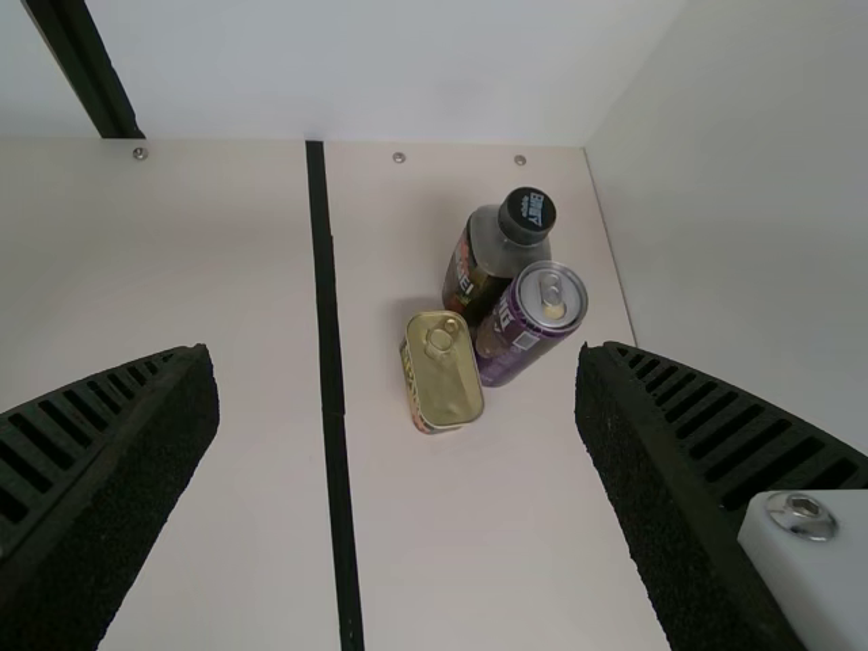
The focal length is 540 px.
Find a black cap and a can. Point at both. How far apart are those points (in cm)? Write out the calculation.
Black cap: pixel (525, 217), depth ~ 37.9 cm
Can: pixel (540, 311), depth ~ 37.1 cm
Difference across the image ~ 6.7 cm
Depth difference = 37.9 - 37.1 = 0.8 cm
Straight-line distance = sqrt(difference across the image**2 + depth difference**2) = sqrt(6.7**2 + 0.8**2) = 6.7 cm
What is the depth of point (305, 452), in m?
0.448
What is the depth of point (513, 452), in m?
0.483
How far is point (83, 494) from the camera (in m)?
0.071
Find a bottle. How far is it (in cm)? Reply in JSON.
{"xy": [505, 238], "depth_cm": 39.6}
